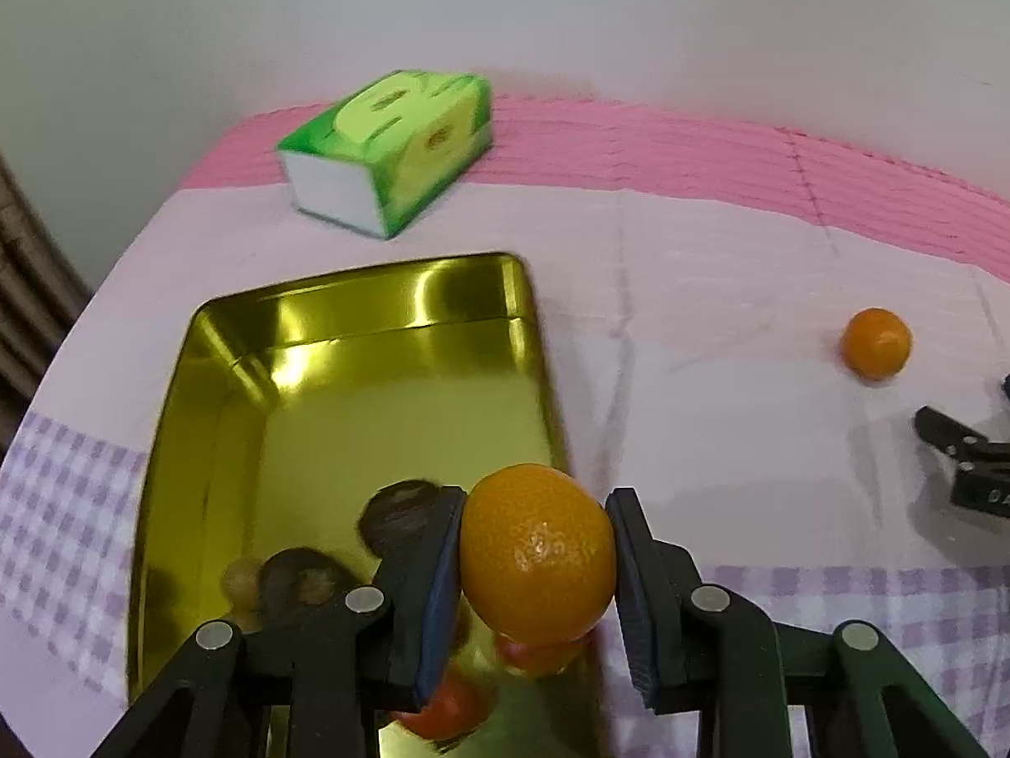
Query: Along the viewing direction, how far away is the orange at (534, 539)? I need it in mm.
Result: Somewhere near 90mm.
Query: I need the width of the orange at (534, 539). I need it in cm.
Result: It measures about 3.0cm.
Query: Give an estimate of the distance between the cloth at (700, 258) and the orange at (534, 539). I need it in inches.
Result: That's roughly 9.8in.
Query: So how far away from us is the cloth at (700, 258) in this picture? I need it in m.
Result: 0.297m from the camera.
